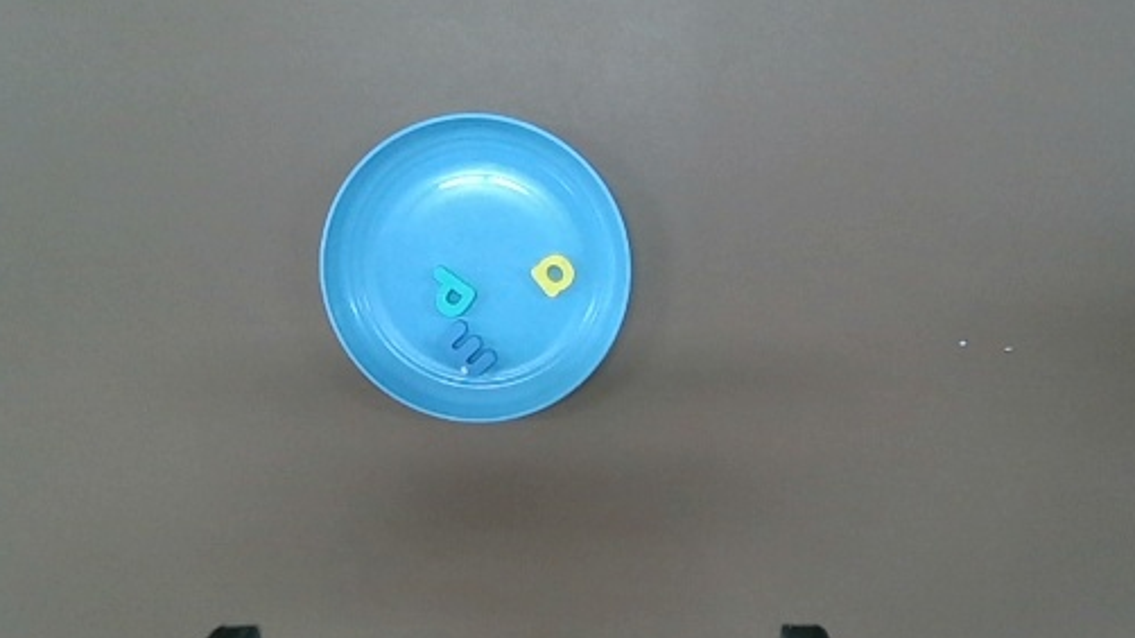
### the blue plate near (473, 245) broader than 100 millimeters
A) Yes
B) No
A) Yes

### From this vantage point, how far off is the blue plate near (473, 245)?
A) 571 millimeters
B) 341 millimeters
A) 571 millimeters

